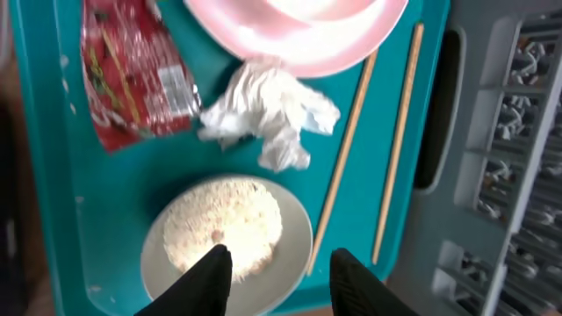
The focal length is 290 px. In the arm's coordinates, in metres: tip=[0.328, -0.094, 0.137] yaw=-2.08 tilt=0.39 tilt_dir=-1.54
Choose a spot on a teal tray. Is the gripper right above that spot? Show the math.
Teal tray: pixel (53, 193)
Where the gripper would land: (220, 156)
Gap right in the picture ≈ -0.111 m
Gap up in the picture ≈ -0.014 m
Picture right, in the arm's axes = (cos(yaw), sin(yaw)) = (cos(-2.08), sin(-2.08)) = (-0.487, -0.873)
Picture up, in the arm's axes = (-sin(yaw), cos(yaw)) = (0.873, -0.487)
Move = gap right * picture right + gap up * picture up = -0.111 * (-0.487, -0.873) + (-0.014) * (0.873, -0.487) = (0.042, 0.104) m
New position = tip + move = (0.328, -0.094) + (0.042, 0.104) = (0.370, 0.010) m
Length of the move = sqrt(0.042^2 + 0.104^2) = 0.112 m
Lined up (within 0.02 m)? 0.112 >= 0.02, so no
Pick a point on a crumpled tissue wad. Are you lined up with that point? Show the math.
Crumpled tissue wad: pixel (267, 118)
Where the gripper would land: (220, 156)
Gap right in the picture ≈ 0.020 m
Gap up in the picture ≈ 0.035 m
Picture right, in the arm's axes = (cos(yaw), sin(yaw)) = (cos(-2.08), sin(-2.08)) = (-0.487, -0.873)
Picture up, in the arm's axes = (-sin(yaw), cos(yaw)) = (0.873, -0.487)
Move = gap right * picture right + gap up * picture up = 0.020 * (-0.487, -0.873) + 0.035 * (0.873, -0.487) = (0.021, -0.035) m
New position = tip + move = (0.328, -0.094) + (0.021, -0.035) = (0.349, -0.129) m
Length of the move = sqrt(0.021^2 + (-0.035)^2) = 0.041 m
Lined up (within 0.02 m)? 0.041 >= 0.02, so no
